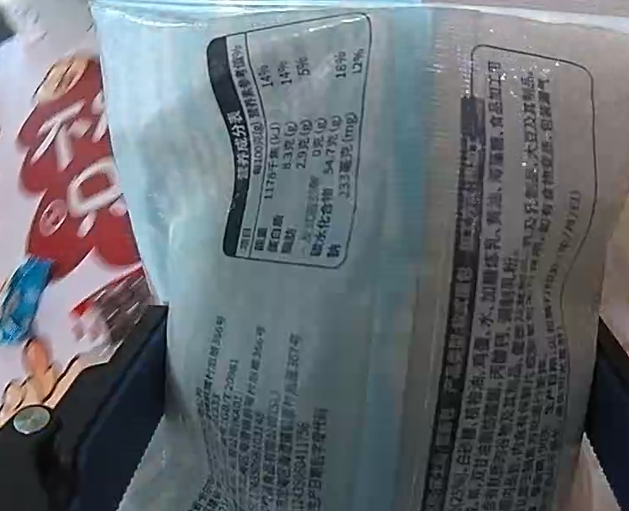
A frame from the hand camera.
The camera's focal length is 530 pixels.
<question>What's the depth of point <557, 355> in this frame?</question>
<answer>8.5 centimetres</answer>
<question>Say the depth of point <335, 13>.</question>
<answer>8.9 centimetres</answer>
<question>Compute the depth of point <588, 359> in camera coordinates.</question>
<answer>8.5 centimetres</answer>
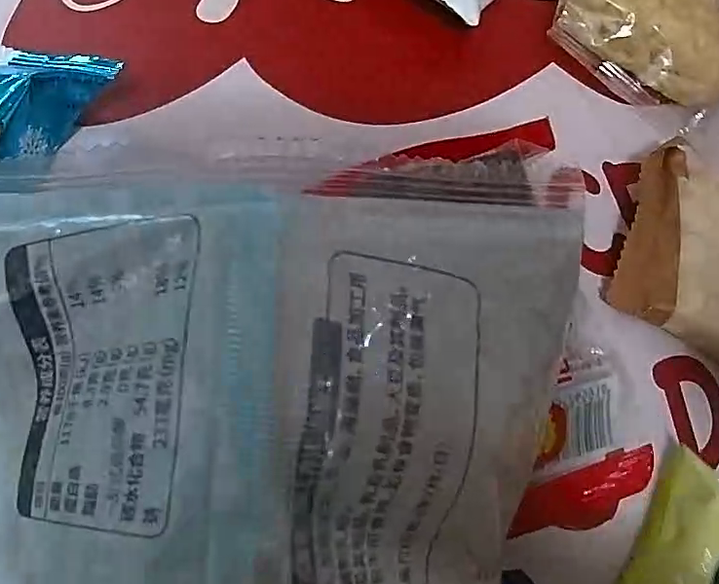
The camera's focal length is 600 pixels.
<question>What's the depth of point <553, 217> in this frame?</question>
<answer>10.5 centimetres</answer>
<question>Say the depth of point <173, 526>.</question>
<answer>7.0 centimetres</answer>
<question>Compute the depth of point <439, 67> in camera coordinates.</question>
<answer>16.4 centimetres</answer>
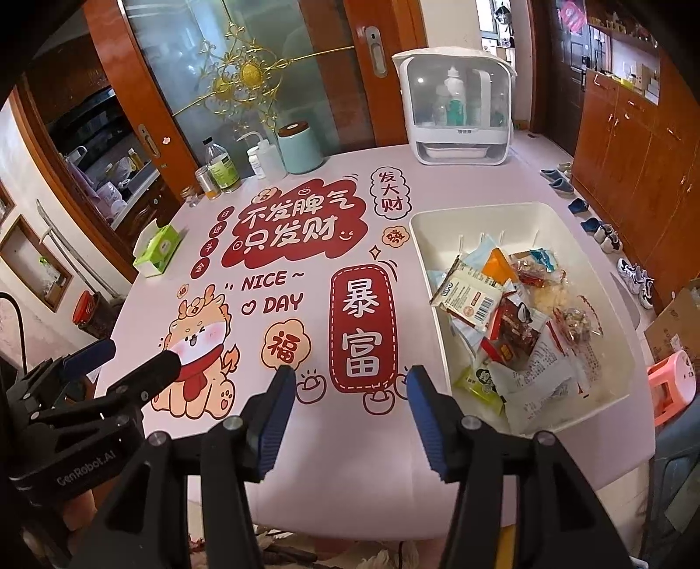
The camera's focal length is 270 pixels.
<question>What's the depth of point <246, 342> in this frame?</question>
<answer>40.0 centimetres</answer>
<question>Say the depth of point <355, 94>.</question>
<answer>59.0 centimetres</answer>
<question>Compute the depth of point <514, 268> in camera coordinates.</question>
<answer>29.9 centimetres</answer>
